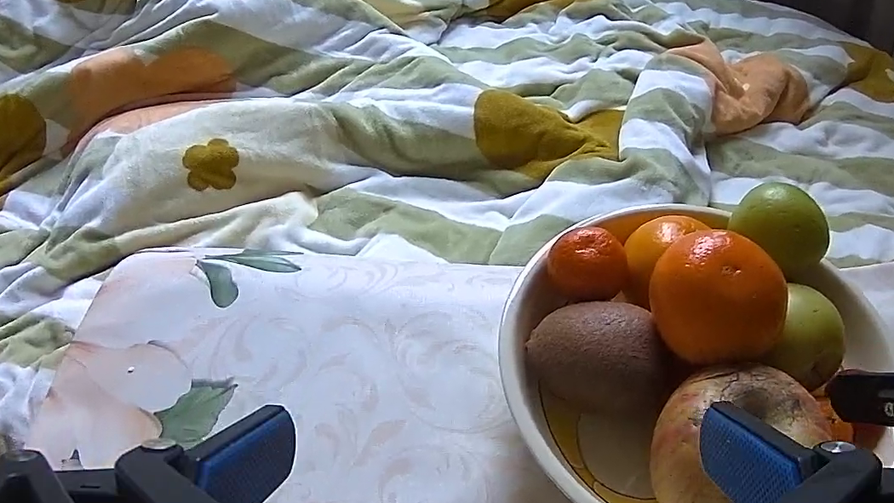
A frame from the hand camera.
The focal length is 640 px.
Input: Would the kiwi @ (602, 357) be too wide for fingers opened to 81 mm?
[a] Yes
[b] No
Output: [b]
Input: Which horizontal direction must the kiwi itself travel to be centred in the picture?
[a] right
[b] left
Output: [b]
